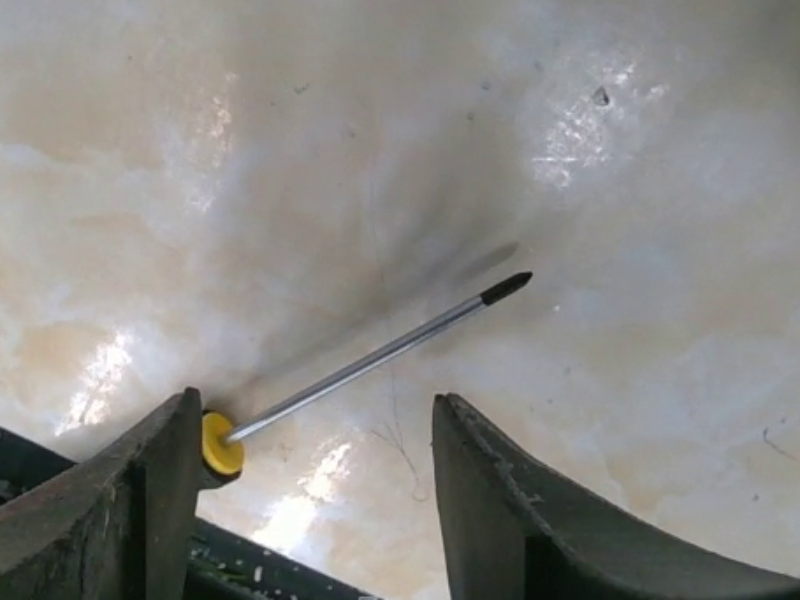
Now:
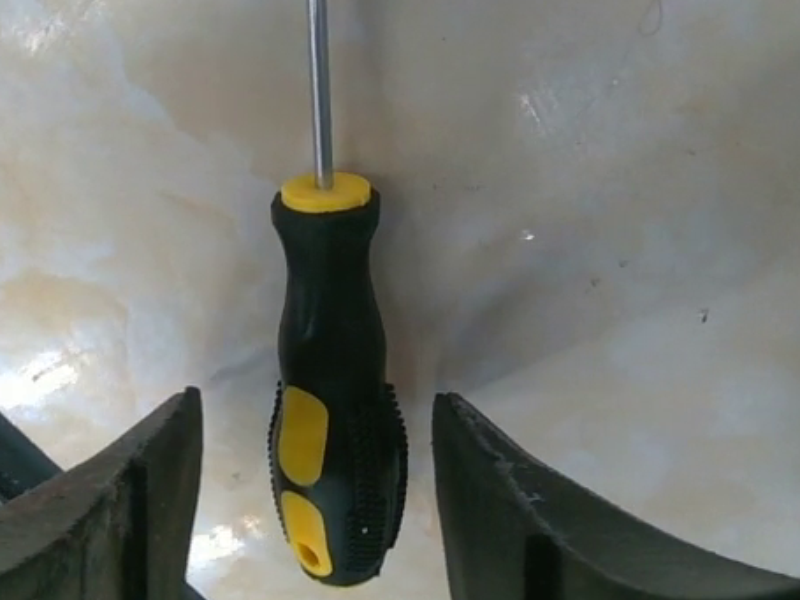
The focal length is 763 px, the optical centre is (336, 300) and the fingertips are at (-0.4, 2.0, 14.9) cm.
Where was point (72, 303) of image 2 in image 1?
[71, 344]
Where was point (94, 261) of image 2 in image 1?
[63, 301]
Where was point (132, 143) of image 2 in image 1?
[35, 189]
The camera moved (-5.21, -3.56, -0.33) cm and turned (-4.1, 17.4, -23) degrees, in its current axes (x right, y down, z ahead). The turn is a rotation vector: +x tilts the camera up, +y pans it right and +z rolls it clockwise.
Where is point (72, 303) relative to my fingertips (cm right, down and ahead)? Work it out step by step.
Same point in image 1: (71, 344)
Lens distortion: small
Corrected for the turn = (71, 344) rotated by (4.1, -17.4, 23) degrees = (-208, 115)
Shift in x = -208 - 72 = -280 px
Pixels from centre = -208 - 336 = -544 px
Depth = (focal length * move right - pixels from centre * move ahead) / shift = (763 * (-5.21) - (-544) * (-0.33)) / (-280) = (-3975.23 - 179.52) / (-280) = -4154.75 / (-280) = 14.8 cm
Right of the camera = (x - centre x) * depth / focal length = (72 - 336) * 14.8 / 763 = -5.1 cm
Down from the camera = (y - centre y) * depth / focal length = (303 - 300) * 14.8 / 763 = 0.1 cm
From the fingertips = (right, down, depth) - fingertips = (-5.1, 0.1, 14.8) - (-0.4, 2.0, 14.9) = (-4.7, -1.9, -0.1) cm
If I closed now, would that point be between the fingertips? no
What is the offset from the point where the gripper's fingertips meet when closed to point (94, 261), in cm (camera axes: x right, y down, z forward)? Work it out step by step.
Same point in image 1: (63, 301)
Lens distortion: small
Corrected for the turn = (63, 301) rotated by (4.1, -17.4, 23) degrees = (-198, 64)
Shift in x = -198 - 94 = -292 px
Pixels from centre = -198 - 336 = -534 px
Depth = (focal length * move right - pixels from centre * move ahead) / shift = (763 * (-5.21) - (-534) * (-0.33)) / (-292) = (-3975.23 - 176.22) / (-292) = -4151.45 / (-292) = 14.2 cm
Right of the camera = (x - centre x) * depth / focal length = (94 - 336) * 14.2 / 763 = -4.5 cm
Down from the camera = (y - centre y) * depth / focal length = (261 - 300) * 14.2 / 763 = -0.7 cm
From the fingertips = (right, down, depth) - fingertips = (-4.5, -0.7, 14.2) - (-0.4, 2.0, 14.9) = (-4.1, -2.7, -0.7) cm
If I closed now, would that point be between the fingertips? no
